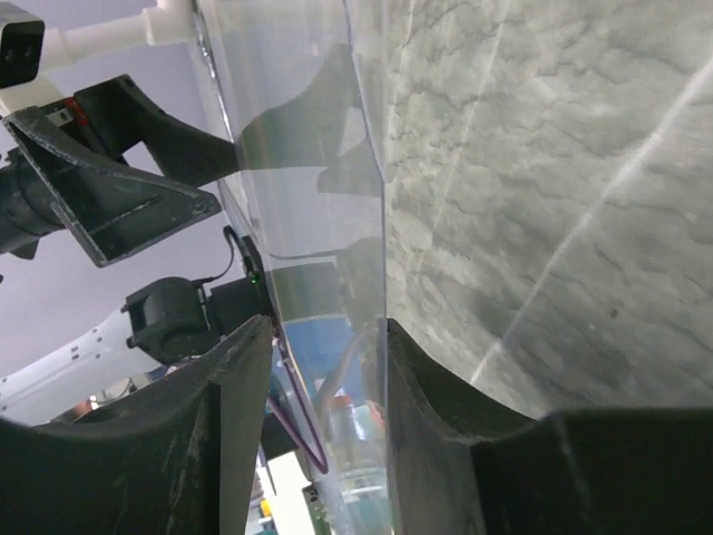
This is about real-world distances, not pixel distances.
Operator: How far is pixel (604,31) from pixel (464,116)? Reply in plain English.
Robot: Pixel (604,31) and pixel (464,116) are 4.5 cm apart.
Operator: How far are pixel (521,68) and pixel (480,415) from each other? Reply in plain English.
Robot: A string stretched from pixel (521,68) to pixel (480,415) would measure 6.9 cm.
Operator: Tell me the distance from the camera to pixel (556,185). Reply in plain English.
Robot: Pixel (556,185) appears at a camera distance of 10.0 cm.
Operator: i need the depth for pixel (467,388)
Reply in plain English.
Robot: Seen from the camera, pixel (467,388) lies at a depth of 9.0 cm.
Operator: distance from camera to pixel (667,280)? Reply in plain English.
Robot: The photo places pixel (667,280) at a depth of 8.3 cm.
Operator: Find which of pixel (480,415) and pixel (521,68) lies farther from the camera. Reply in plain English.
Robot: In terms of distance to the camera, between pixel (480,415) and pixel (521,68) the larger belongs to pixel (521,68).
